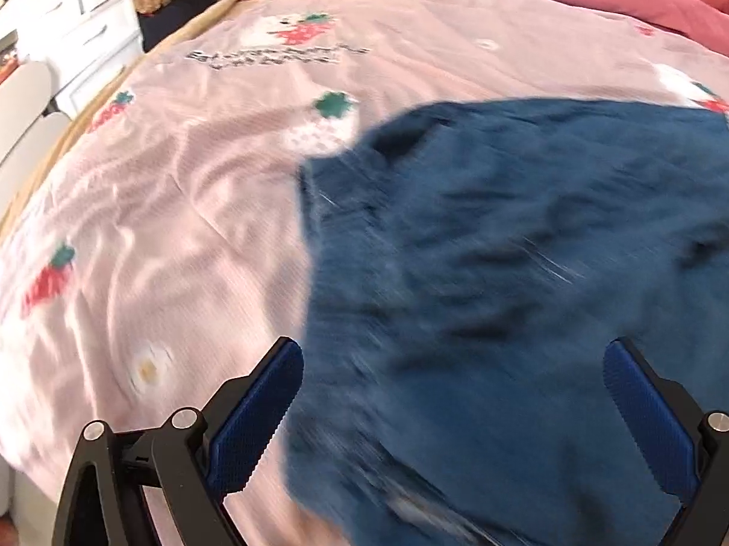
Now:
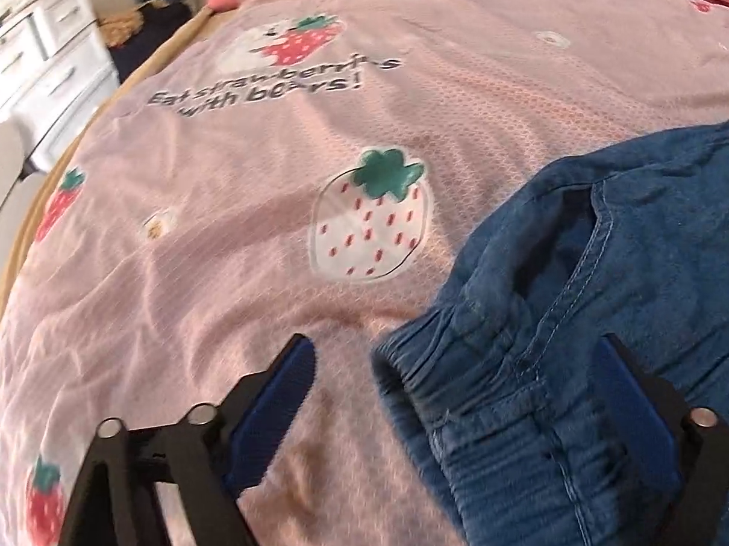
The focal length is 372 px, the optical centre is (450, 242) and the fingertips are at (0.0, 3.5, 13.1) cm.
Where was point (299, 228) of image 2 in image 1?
[278, 129]
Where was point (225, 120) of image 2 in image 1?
[244, 73]
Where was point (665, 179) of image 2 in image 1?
[511, 121]
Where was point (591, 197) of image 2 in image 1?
[449, 123]
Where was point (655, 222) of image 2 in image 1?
[488, 139]
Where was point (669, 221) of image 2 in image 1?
[499, 140]
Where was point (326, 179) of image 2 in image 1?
[300, 104]
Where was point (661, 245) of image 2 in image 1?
[485, 150]
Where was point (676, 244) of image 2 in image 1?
[497, 150]
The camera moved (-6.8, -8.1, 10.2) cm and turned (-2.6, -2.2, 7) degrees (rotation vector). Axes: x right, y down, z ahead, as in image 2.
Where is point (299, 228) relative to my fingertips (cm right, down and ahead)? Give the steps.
Same point in image 1: (278, 129)
Lens distortion: too large to triangulate
Depth ≈ 16.9 cm
Right of the camera ≈ -7.3 cm
Down from the camera ≈ -0.7 cm
Offset = (right, down, depth) - fingertips = (-7.3, -0.7, 16.9) - (0.0, 3.5, 13.1) = (-7.3, -4.2, 3.8) cm
Would closing now pinch that exact spot? no
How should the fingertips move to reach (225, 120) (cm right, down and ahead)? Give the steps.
Same point in image 1: (244, 73)
Lens distortion: too large to triangulate
Depth ≈ 23.4 cm
Right of the camera ≈ -17.1 cm
Down from the camera ≈ -9.3 cm
Offset = (right, down, depth) - fingertips = (-17.1, -9.3, 23.4) - (0.0, 3.5, 13.1) = (-17.1, -12.8, 10.3) cm
Would closing now pinch that exact spot? no
